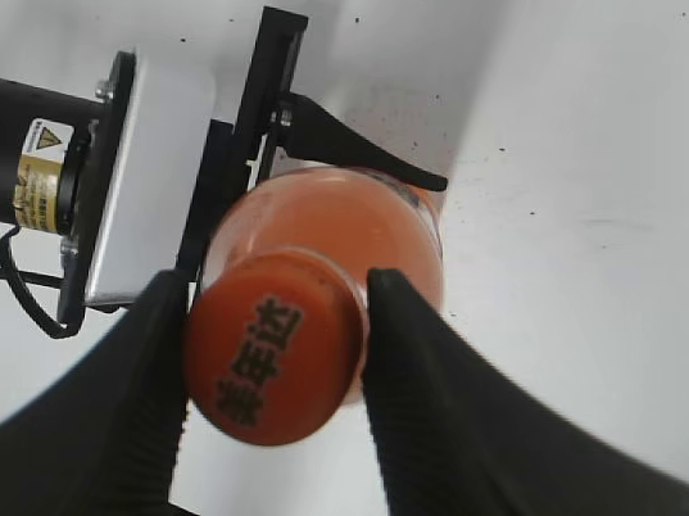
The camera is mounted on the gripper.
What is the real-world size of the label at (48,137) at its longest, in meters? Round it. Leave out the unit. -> 0.04
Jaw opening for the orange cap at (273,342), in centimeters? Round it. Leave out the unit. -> 3
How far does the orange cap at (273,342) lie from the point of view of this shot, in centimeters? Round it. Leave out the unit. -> 10
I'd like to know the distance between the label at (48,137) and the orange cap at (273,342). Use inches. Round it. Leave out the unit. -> 6
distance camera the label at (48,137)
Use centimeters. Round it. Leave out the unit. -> 23
